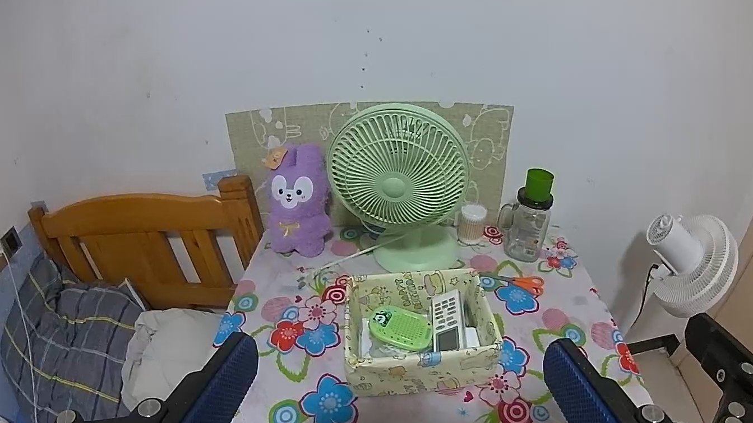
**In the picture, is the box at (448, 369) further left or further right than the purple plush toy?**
right

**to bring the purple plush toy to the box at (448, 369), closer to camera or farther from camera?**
closer

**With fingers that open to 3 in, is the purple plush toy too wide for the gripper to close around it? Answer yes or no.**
yes

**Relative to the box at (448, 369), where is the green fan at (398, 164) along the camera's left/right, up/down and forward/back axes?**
left 2.5 in, up 10.7 in, forward 2.6 in

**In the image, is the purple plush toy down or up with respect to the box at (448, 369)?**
up

